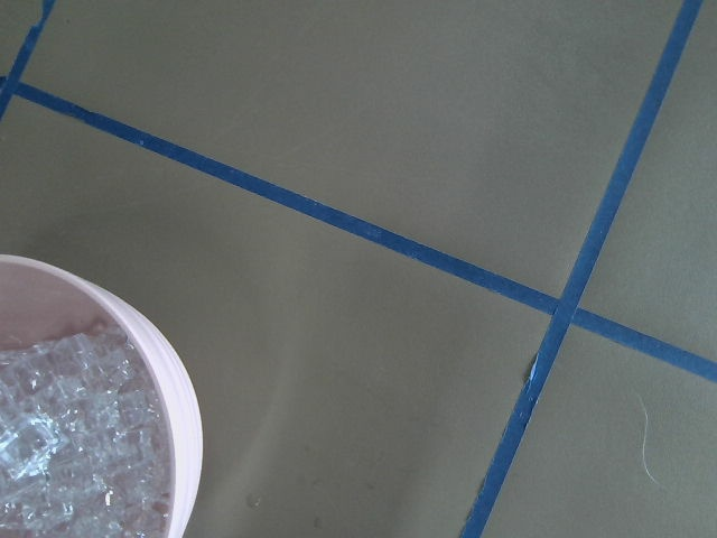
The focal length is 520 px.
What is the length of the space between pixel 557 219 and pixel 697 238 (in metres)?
0.077

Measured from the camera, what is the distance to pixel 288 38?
337 millimetres

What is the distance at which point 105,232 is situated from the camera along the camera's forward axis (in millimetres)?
342

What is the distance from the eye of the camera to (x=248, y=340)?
1.057ft

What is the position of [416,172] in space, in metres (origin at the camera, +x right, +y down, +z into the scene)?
(0.034, -0.058, 0.318)

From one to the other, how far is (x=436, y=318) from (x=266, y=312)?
0.344 ft

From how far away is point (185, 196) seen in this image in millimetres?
337

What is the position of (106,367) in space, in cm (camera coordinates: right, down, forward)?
(-14.2, 5.6, 29.1)

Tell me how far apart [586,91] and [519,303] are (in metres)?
0.133

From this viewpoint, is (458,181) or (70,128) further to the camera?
(70,128)

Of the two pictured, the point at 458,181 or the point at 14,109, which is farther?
the point at 14,109

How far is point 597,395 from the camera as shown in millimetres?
293

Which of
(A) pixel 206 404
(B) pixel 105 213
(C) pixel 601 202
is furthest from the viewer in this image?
(B) pixel 105 213

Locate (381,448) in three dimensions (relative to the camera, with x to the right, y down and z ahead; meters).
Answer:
(0.013, 0.107, 0.306)

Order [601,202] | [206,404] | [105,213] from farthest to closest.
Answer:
[105,213]
[206,404]
[601,202]

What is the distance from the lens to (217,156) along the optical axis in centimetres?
33.6

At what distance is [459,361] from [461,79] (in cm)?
17.2

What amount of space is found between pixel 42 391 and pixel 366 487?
18.9 cm

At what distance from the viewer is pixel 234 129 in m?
0.336

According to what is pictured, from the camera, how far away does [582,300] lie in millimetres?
298

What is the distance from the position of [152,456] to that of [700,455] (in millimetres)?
301

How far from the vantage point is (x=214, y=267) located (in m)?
0.329

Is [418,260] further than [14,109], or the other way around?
[14,109]
